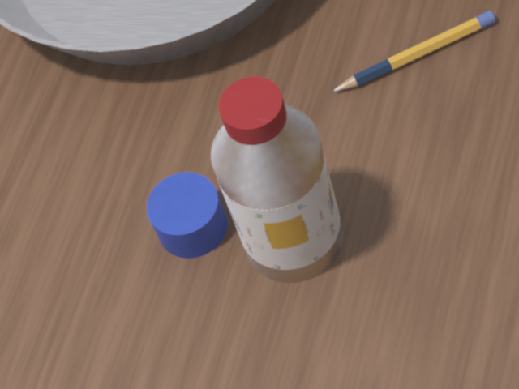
The image puts the cylinder seen at [187, 215] at a depth of 712 millimetres.
From the viewpoint of this photo, the bottle seen at [276, 182] is 631 millimetres away.
The z-distance from the camera to the surface at [215, 148] is 646 millimetres.
The Euclidean distance from the surface at [281, 378] to the bottle seen at [276, 182] measures 112 millimetres.
The vector from the cylinder seen at [187, 215] to the surface at [96, 241] has a length of 64 millimetres.
The image puts the pencil seen at [419, 50] at a depth of 764 millimetres.
Of the surface at [360, 80] and the surface at [273, 207], the shallower in depth is the surface at [273, 207].
